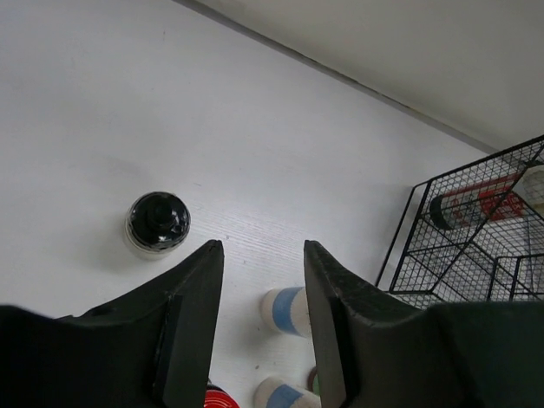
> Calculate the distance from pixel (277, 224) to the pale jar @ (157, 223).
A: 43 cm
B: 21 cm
B
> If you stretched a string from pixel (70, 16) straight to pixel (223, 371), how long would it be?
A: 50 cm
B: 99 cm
A
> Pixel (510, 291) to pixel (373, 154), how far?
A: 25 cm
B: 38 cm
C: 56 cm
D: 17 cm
B
